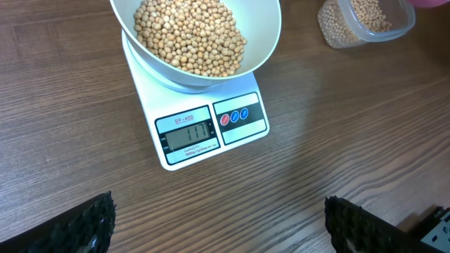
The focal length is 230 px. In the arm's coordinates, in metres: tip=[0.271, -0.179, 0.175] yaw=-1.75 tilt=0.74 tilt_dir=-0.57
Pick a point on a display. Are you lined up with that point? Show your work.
Display: at (188, 135)
Spot straight below the gripper: (171, 187)
Gap right in the picture ≈ 0.015 m
Gap up in the picture ≈ 0.060 m
Picture right, in the arm's axes = (cos(yaw), sin(yaw)) = (cos(-1.75), sin(-1.75)) = (-0.178, -0.984)
Picture up, in the arm's axes = (-sin(yaw), cos(yaw)) = (0.984, -0.178)
Move = gap right * picture right + gap up * picture up = 0.015 * (-0.178, -0.984) + 0.060 * (0.984, -0.178) = (0.056, -0.025) m
New position = tip + move = (0.271, -0.179) + (0.056, -0.025) = (0.327, -0.204) m
Length of the move = sqrt(0.056^2 + (-0.025)^2) = 0.061 m
Lined up (within 0.02 m)? 0.061 >= 0.02, so no
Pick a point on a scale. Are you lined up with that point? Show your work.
Scale: at (207, 119)
Spot straight below the gripper: (171, 187)
Gap right in the picture ≈ 0.036 m
Gap up in the picture ≈ 0.081 m
Picture right, in the arm's axes = (cos(yaw), sin(yaw)) = (cos(-1.75), sin(-1.75)) = (-0.178, -0.984)
Picture up, in the arm's axes = (-sin(yaw), cos(yaw)) = (0.984, -0.178)
Move = gap right * picture right + gap up * picture up = 0.036 * (-0.178, -0.984) + 0.081 * (0.984, -0.178) = (0.073, -0.050) m
New position = tip + move = (0.271, -0.179) + (0.073, -0.050) = (0.344, -0.229) m
Length of the move = sqrt(0.073^2 + (-0.050)^2) = 0.088 m
Lined up (within 0.02 m)? 0.088 >= 0.02, so no
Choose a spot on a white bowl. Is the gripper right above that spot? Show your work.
White bowl: at (256, 13)
Spot straight below the gripper: (171, 187)
Gap right in the picture ≈ 0.077 m
Gap up in the picture ≈ 0.199 m
Picture right, in the arm's axes = (cos(yaw), sin(yaw)) = (cos(-1.75), sin(-1.75)) = (-0.178, -0.984)
Picture up, in the arm's axes = (-sin(yaw), cos(yaw)) = (0.984, -0.178)
Move = gap right * picture right + gap up * picture up = 0.077 * (-0.178, -0.984) + 0.199 * (0.984, -0.178) = (0.182, -0.111) m
New position = tip + move = (0.271, -0.179) + (0.182, -0.111) = (0.453, -0.290) m
Length of the move = sqrt(0.182^2 + (-0.111)^2) = 0.213 m
Lined up (within 0.02 m)? 0.213 >= 0.02, so no
